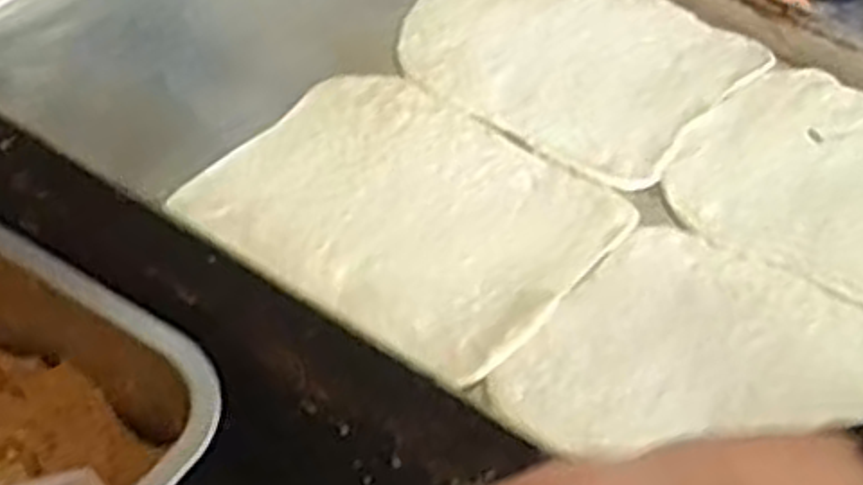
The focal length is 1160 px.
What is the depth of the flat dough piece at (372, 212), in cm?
61.3
